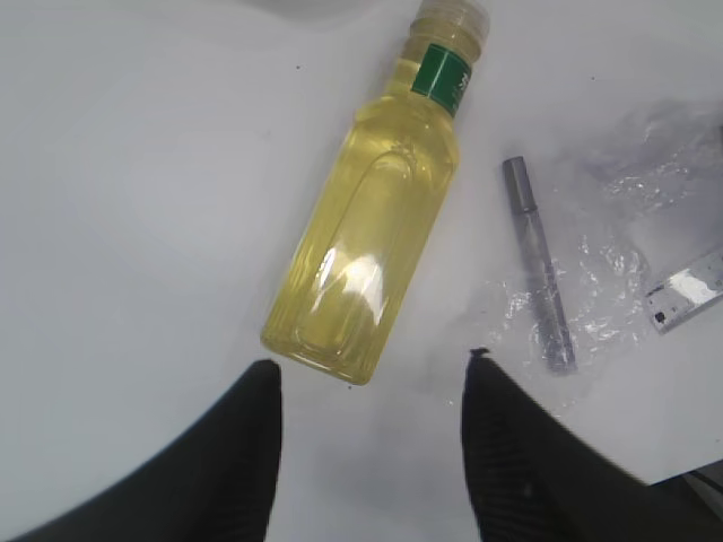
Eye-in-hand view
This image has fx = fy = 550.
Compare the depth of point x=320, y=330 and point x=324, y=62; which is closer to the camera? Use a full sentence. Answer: Of point x=320, y=330 and point x=324, y=62, nearest the camera position is point x=320, y=330.
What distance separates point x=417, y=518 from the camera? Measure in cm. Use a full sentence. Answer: The depth at point x=417, y=518 is 31.4 cm.
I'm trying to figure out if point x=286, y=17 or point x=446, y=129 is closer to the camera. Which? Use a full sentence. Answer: In this photo, of point x=286, y=17 and point x=446, y=129, the one closer to the camera is point x=446, y=129.
